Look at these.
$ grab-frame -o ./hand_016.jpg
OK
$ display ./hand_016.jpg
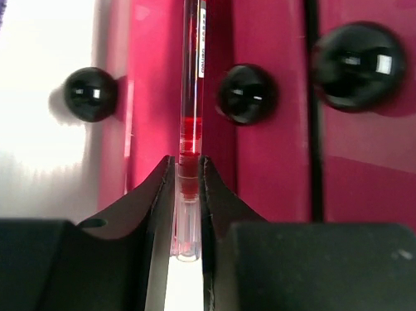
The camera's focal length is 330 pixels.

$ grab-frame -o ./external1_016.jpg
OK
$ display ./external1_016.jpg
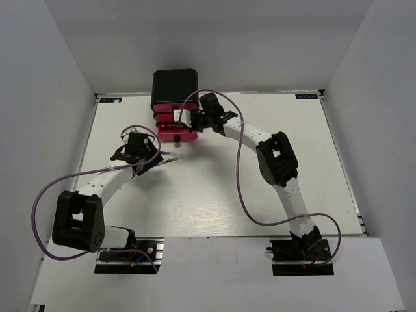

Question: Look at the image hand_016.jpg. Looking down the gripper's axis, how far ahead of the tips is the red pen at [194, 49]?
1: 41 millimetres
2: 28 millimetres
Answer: 2

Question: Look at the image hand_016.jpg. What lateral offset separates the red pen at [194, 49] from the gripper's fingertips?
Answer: Right 3 millimetres.

